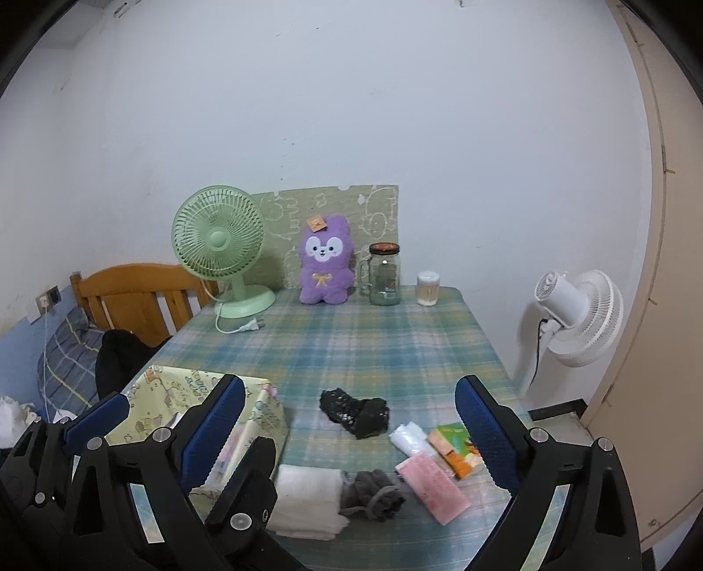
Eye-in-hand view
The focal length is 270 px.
Input: How far is the point at x=225, y=160 from the point at x=424, y=194? Measure in meters. Return JSON.
Output: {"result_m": 0.552}
Input: Estimate how far from the lens the point at x=424, y=194 is. Measure in meters. Return JSON.
Output: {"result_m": 0.640}
Input: what's the real distance the point at x=464, y=500 to the point at x=231, y=216
Measure in meters. Return JSON.
Output: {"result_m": 0.614}
Input: What distance separates the point at x=386, y=390 from the camera? Measure in meters. Return JSON.
Output: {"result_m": 0.396}
